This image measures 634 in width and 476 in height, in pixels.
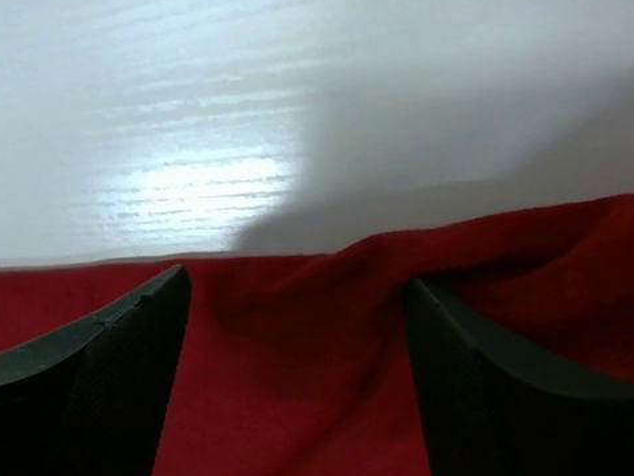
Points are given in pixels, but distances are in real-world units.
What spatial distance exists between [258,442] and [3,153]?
0.421 feet

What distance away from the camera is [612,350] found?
0.132 metres

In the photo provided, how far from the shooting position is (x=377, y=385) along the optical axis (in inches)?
6.00

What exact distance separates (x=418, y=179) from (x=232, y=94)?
0.196ft

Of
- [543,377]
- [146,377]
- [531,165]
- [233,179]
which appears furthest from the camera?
[233,179]

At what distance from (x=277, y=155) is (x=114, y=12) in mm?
66

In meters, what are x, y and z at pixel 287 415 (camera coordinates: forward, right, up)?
(0.160, -0.009, -0.054)

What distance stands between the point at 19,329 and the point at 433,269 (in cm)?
14.5

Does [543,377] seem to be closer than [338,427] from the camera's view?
Yes

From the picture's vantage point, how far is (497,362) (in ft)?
0.270

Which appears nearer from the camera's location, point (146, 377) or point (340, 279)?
point (146, 377)

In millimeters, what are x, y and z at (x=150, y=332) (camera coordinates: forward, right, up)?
(116, -37, -21)

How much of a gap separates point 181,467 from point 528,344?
0.129m

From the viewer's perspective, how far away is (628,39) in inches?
4.92

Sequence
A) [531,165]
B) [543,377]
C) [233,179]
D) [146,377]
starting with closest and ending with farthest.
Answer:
[543,377], [146,377], [531,165], [233,179]

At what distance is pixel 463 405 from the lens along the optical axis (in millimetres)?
90

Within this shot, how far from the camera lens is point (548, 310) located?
0.132 m

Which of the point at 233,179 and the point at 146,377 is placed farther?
the point at 233,179

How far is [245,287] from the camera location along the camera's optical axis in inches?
6.14

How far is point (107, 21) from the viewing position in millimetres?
154

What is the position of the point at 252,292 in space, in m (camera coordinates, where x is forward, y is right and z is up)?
(0.155, -0.019, -0.016)

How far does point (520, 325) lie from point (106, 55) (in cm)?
14.3

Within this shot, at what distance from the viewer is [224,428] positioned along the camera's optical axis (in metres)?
0.167
